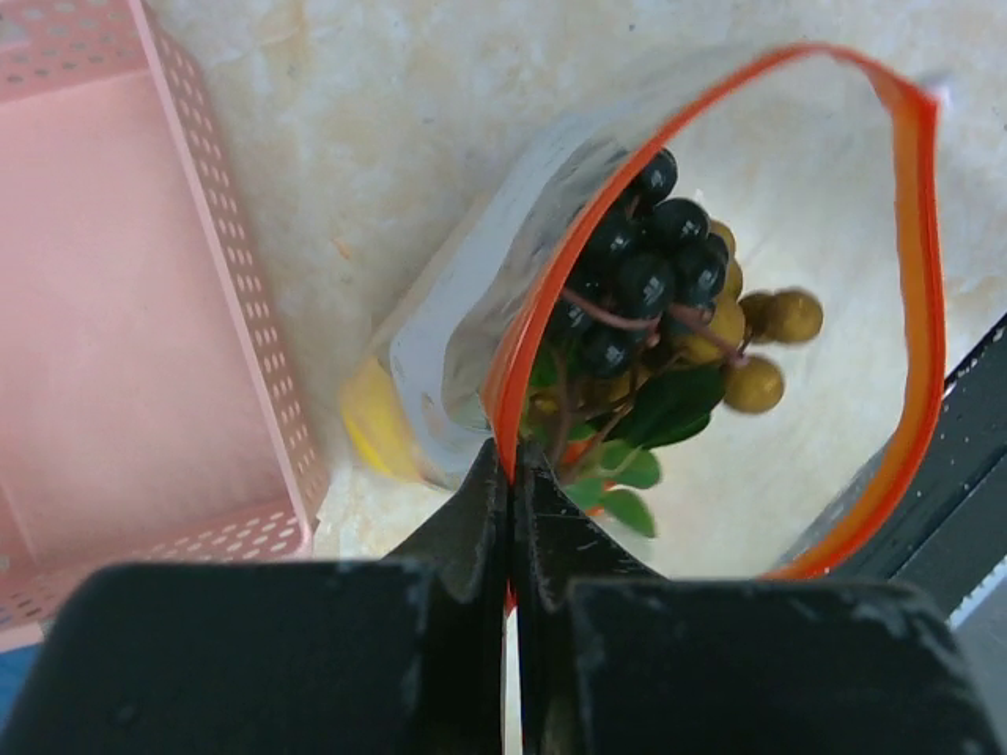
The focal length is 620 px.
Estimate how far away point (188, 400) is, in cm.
37.3
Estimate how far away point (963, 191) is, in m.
0.388
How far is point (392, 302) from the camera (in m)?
0.376
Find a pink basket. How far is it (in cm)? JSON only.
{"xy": [154, 441], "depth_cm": 37.5}
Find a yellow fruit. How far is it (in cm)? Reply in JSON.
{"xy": [752, 386], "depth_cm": 20.3}
